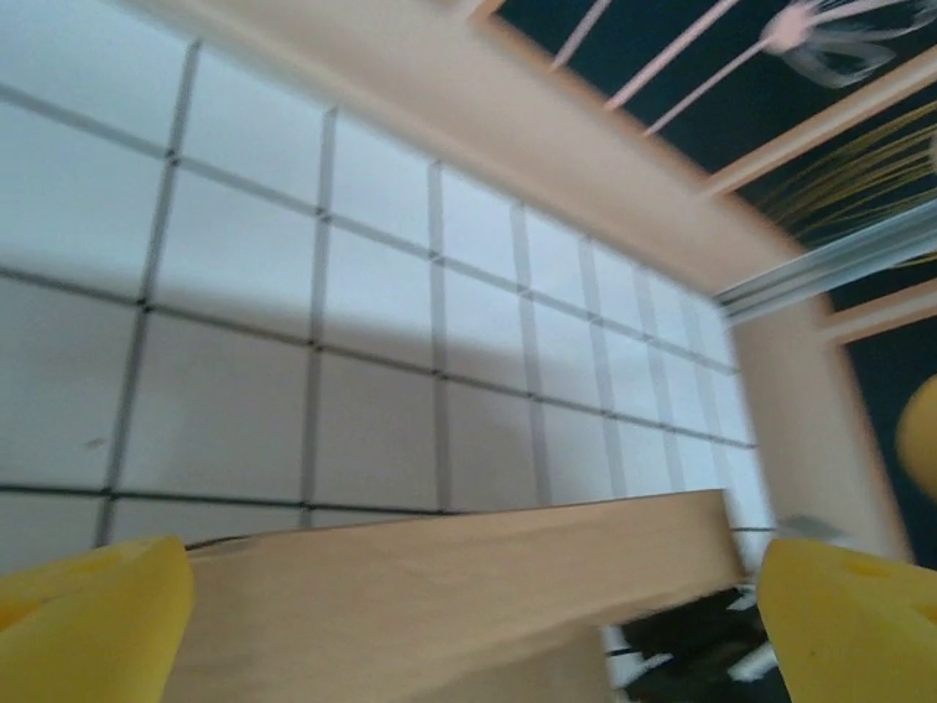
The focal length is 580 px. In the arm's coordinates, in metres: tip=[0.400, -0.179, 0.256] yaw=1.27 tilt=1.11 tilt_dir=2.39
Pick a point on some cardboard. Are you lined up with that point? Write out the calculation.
Cardboard: at (398, 611)
Spot straight below the gripper: (261, 597)
Gap right in the image: about 0.041 m
Gap up in the image: about -0.001 m
Image right, in the arm's axes = (cos(yaw), sin(yaw)) = (cos(1.27), sin(1.27)) = (0.296, 0.955)
Image up, in the arm's axes = (-sin(yaw), cos(yaw)) = (-0.955, 0.296)
Move = gap right * image right + gap up * image up = 0.041 * (0.296, 0.955) + (-0.001) * (-0.955, 0.296) = (0.013, 0.039) m
Goal = tip + move = (0.400, -0.179) + (0.013, 0.039) = (0.413, -0.140) m
Length of the move = sqrt(0.013^2 + 0.039^2) = 0.041 m
Lined up (within 0.02 m)? 0.041 >= 0.02, so no
